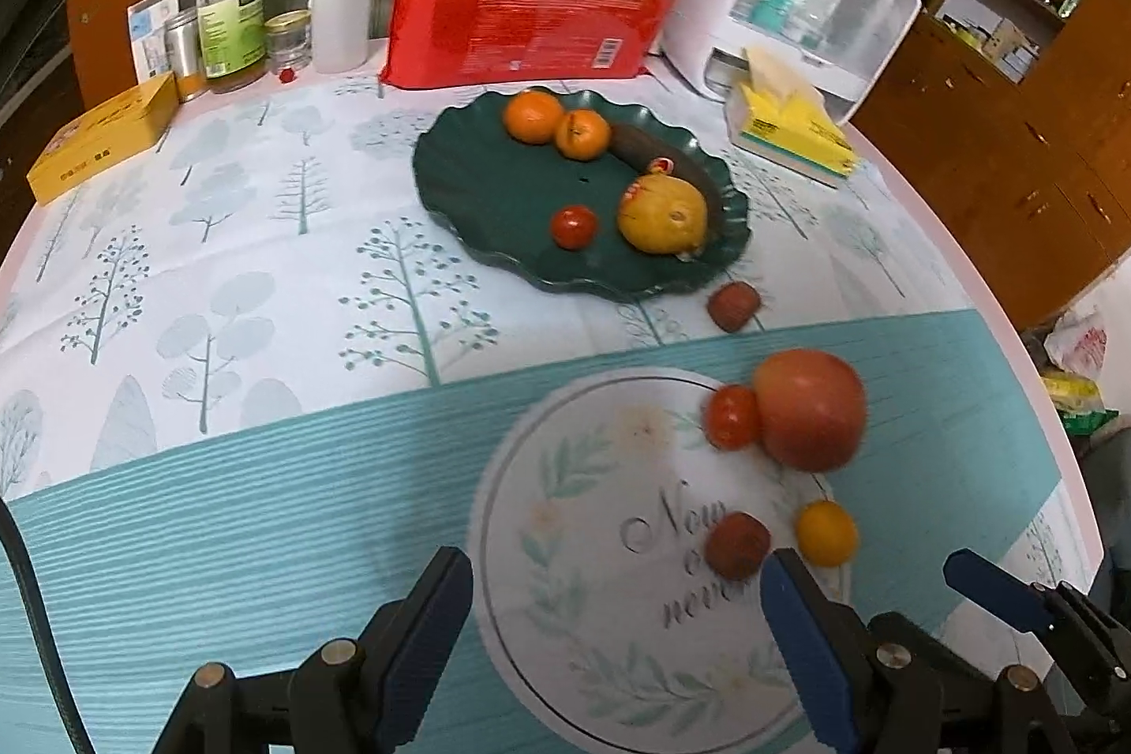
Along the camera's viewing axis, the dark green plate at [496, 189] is 29.1cm out.
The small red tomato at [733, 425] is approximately 2.8cm in width.
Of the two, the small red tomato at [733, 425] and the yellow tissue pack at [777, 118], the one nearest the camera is the small red tomato.
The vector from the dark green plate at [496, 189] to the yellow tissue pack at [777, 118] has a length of 30.0cm.
